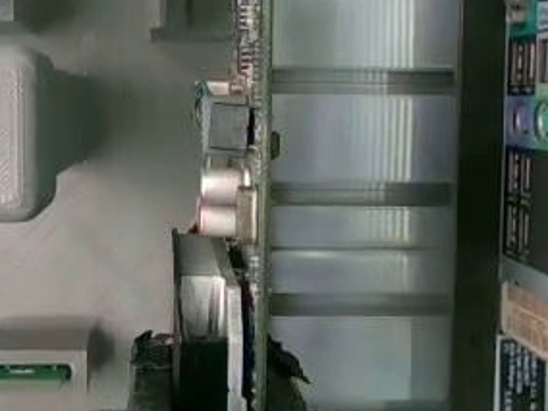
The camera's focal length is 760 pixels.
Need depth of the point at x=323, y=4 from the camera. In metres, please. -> It's roughly 0.266 m from the lens.
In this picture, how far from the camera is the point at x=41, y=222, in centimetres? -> Estimated at 25.6 cm.
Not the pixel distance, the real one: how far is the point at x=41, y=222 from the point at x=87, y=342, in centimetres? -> 4.4 cm
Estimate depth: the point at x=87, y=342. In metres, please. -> Around 0.247 m.
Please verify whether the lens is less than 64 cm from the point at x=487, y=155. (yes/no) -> yes
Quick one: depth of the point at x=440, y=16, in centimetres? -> 27.2 cm from the camera.
